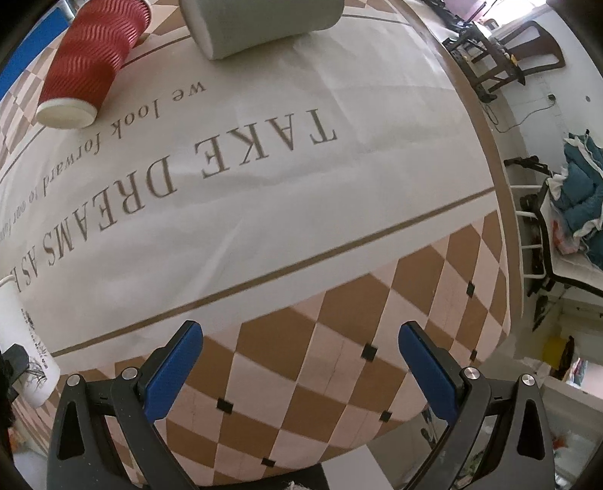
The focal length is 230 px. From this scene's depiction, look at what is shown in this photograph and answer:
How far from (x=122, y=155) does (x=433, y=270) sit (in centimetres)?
22.9

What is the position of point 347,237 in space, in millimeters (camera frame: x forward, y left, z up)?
(139, -28, 5)

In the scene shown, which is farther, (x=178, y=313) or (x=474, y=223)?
(x=474, y=223)

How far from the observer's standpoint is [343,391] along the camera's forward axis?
142 mm

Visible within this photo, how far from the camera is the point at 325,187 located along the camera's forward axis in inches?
5.35

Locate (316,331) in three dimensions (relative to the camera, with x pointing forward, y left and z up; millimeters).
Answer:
(137, -9, -53)

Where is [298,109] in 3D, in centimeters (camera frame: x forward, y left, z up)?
(13.2, 0.2, 8.6)

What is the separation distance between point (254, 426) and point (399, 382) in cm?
11.6

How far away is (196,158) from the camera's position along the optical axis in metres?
0.121

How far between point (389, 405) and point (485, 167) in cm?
23.3

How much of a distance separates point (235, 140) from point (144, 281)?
0.100m

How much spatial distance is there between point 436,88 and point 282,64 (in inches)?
5.50

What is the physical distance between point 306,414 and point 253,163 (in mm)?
170

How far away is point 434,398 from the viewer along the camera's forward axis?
0.219 ft

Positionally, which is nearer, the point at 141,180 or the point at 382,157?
the point at 141,180

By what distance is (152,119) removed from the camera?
0.114 metres

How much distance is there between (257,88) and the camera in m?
0.126

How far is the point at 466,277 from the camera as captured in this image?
161mm

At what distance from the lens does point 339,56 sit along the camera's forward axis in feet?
0.448

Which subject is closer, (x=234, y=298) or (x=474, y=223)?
(x=234, y=298)

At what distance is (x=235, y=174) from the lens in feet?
0.413
